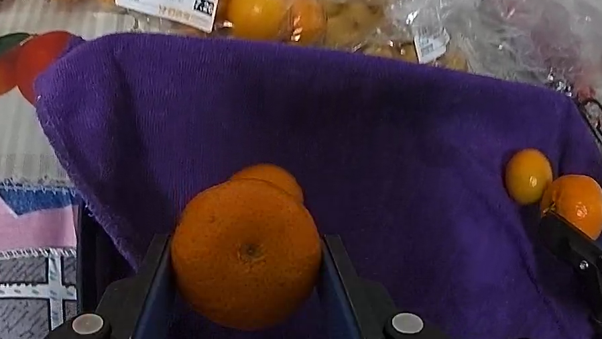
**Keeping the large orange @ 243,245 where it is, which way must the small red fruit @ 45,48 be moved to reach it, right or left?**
right

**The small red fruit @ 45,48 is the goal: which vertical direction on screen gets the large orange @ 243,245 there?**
up

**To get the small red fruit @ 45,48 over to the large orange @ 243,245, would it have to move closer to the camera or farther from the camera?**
closer

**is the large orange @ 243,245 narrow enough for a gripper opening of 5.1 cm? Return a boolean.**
true

